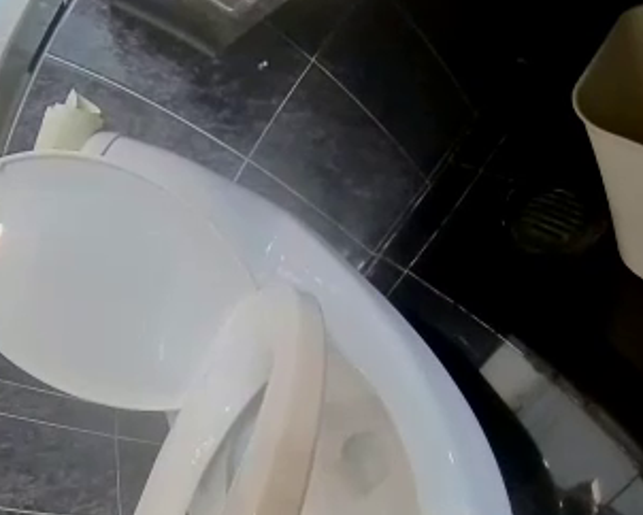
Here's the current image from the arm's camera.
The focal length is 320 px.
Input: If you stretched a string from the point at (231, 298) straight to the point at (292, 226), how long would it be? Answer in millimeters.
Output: 145 mm.
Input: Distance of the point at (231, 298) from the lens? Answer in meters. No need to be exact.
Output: 0.42 m.
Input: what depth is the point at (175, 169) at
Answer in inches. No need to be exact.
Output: 16 in.
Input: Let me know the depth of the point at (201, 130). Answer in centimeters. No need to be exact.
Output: 58 cm.
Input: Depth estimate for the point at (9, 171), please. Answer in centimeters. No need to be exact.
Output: 29 cm.
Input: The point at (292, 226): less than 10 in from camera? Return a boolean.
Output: False
